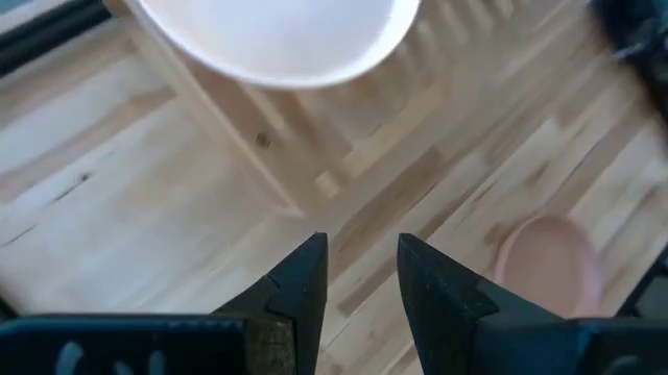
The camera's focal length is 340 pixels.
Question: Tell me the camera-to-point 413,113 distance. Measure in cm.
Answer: 24.4 cm from the camera.

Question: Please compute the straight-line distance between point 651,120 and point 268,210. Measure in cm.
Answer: Roughly 67.3 cm in a straight line.

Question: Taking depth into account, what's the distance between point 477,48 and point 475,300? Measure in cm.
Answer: That's roughly 49.5 cm.

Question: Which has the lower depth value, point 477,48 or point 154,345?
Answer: Point 154,345, by the look of it.

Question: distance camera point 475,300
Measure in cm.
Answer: About 6.5 cm from the camera.

